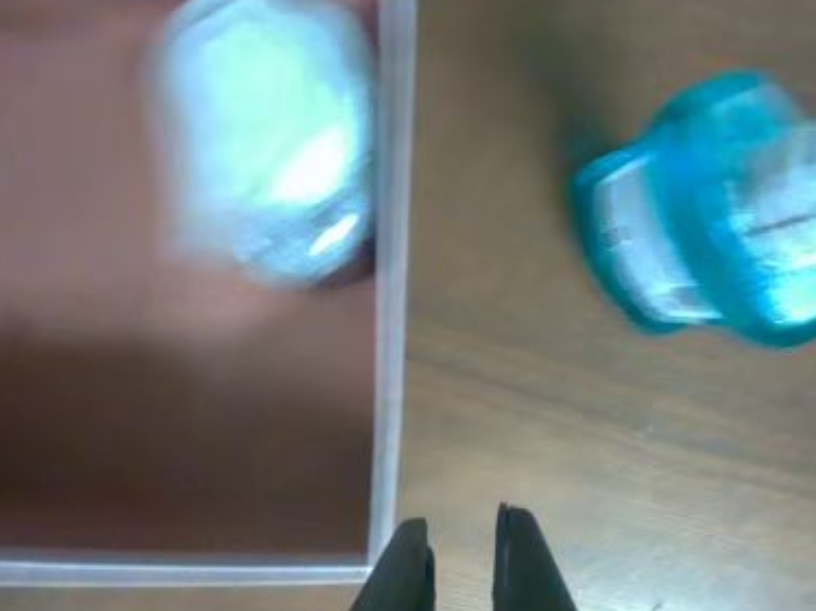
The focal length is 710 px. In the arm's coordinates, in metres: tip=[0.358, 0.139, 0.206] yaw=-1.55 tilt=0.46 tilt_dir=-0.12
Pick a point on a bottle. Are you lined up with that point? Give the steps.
Bottle: at (736, 212)
Going straight down, the gripper lands at: (405, 391)
Gap right in the picture ≈ 0.079 m
Gap up in the picture ≈ 0.058 m
Picture right, in the arm's axes = (cos(yaw), sin(yaw)) = (cos(-1.55), sin(-1.55)) = (0.021, -1.000)
Picture up, in the arm's axes = (-sin(yaw), cos(yaw)) = (1.000, 0.021)
Move = gap right × picture right + gap up × picture up = 0.079 × (0.021, -1.000) + 0.058 × (1.000, 0.021) = (0.060, -0.078) m
Target = tip + move = (0.358, 0.139) + (0.060, -0.078) = (0.418, 0.061) m
Length of the move = √(0.060² + (-0.078)²) = 0.098 m
Lined up (within 0.02 m)? 0.098 ≥ 0.02, so no
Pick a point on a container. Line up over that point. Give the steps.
Container: at (57, 411)
Going straight down, the gripper lands at: (405, 391)
Gap right in the picture ≈ -0.148 m
Gap up in the picture ≈ -0.009 m
Picture right, in the arm's axes = (cos(yaw), sin(yaw)) = (cos(-1.55), sin(-1.55)) = (0.021, -1.000)
Picture up, in the arm's axes = (-sin(yaw), cos(yaw)) = (1.000, 0.021)
Move = gap right × picture right + gap up × picture up = -0.148 × (0.021, -1.000) + (-0.009) × (1.000, 0.021) = (-0.012, 0.148) m
Target = tip + move = (0.358, 0.139) + (-0.012, 0.148) = (0.346, 0.287) m
Length of the move = √((-0.012)² + 0.148²) = 0.148 m
Lined up before the move (within 0.02 m)? 0.148 ≥ 0.02, so no
